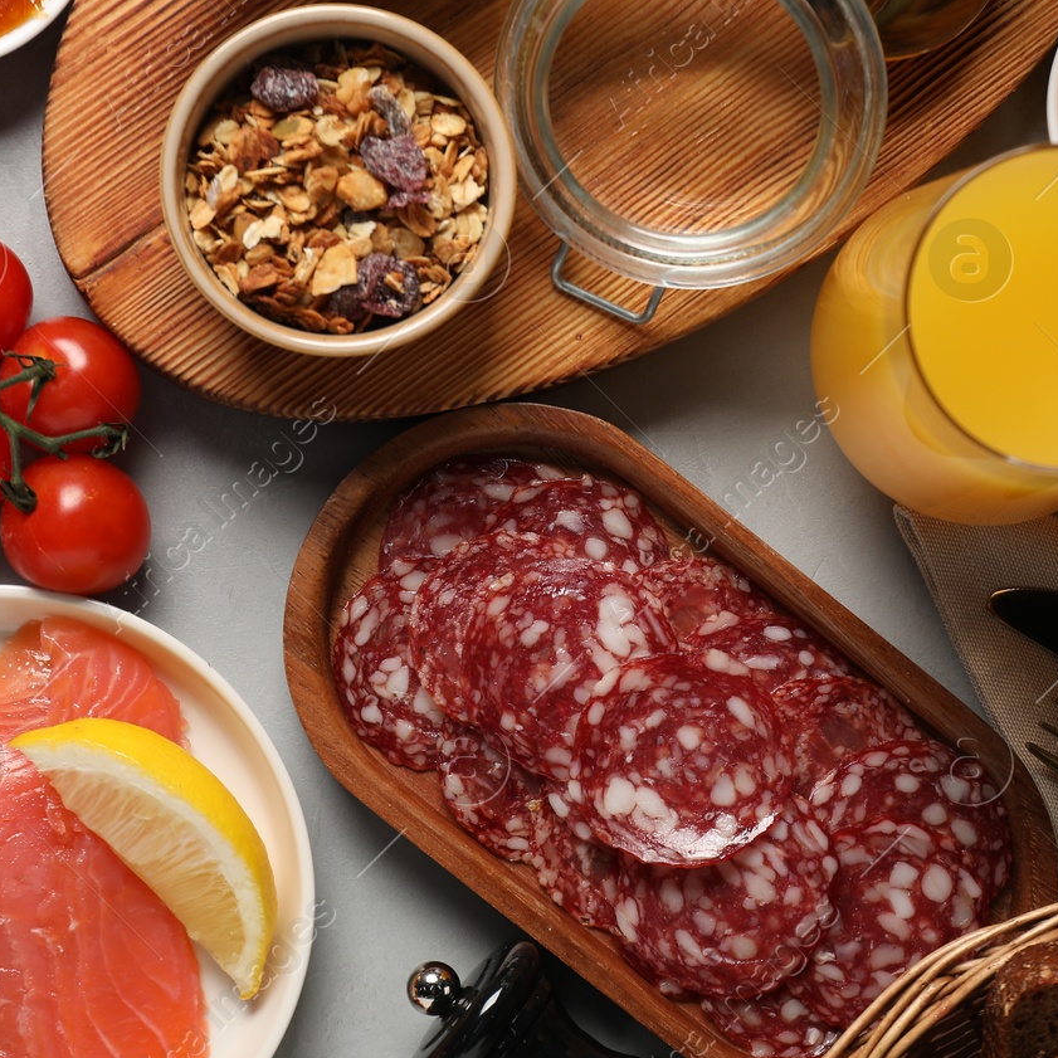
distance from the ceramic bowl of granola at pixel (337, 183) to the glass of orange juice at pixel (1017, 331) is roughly 18 cm
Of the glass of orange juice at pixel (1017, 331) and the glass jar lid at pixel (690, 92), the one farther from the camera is the glass jar lid.
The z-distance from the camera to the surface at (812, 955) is 52 cm.
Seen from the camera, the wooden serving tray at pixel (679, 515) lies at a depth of 53 cm.
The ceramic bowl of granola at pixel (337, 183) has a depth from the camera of 48 cm.
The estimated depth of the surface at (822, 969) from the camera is 52 cm.
